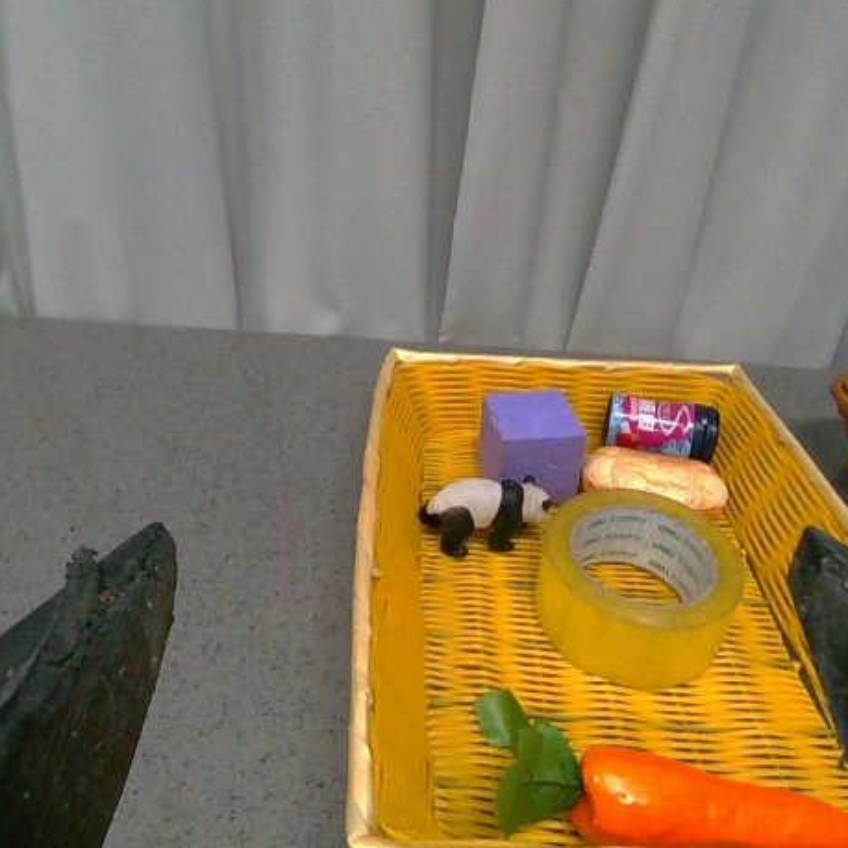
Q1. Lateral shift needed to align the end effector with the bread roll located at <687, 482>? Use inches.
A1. right by 6.8

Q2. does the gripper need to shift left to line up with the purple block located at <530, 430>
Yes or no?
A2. No

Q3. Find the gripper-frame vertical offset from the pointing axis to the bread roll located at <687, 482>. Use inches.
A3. down by 8.3

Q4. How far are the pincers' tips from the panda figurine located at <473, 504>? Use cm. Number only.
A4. 36.6

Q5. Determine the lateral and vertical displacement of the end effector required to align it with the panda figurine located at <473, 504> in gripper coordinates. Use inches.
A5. right by 1.2, then down by 8.4

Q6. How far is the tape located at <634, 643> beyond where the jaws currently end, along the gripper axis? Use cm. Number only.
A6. 19.4

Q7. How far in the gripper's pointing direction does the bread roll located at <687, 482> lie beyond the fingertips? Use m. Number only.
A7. 0.316

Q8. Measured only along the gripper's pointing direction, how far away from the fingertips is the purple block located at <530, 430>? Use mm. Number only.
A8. 341

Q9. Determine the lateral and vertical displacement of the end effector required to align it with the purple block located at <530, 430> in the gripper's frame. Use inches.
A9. right by 2.8, then down by 7.4

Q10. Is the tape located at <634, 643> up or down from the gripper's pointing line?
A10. down

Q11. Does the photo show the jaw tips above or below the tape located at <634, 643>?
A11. Above

